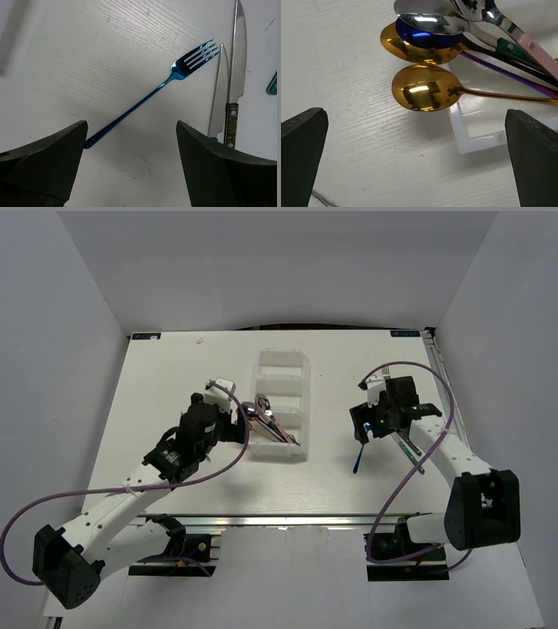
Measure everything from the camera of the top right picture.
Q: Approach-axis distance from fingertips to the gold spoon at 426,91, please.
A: Along the gripper's pointing direction, the gold spoon at 426,91 lies ahead of the fingertips by 0.072 meters.
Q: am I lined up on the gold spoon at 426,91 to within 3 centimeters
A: no
